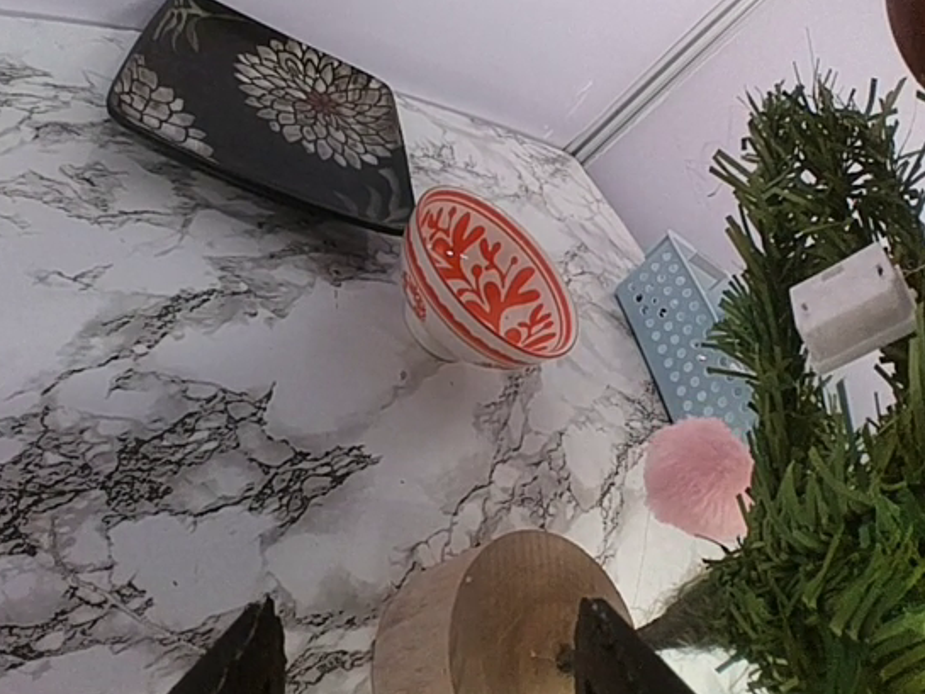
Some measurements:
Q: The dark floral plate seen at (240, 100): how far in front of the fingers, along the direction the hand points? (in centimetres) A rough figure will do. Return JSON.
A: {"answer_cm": 30}
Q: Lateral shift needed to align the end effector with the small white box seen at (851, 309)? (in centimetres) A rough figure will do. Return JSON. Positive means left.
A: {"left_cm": -10}
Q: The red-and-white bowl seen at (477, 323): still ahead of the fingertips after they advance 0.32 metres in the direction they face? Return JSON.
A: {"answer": false}
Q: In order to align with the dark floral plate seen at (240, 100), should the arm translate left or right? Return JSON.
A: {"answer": "left"}
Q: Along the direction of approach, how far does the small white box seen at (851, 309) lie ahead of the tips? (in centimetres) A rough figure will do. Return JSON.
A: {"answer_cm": 3}
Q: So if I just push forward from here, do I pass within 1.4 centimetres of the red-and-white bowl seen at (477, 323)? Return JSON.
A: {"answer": false}
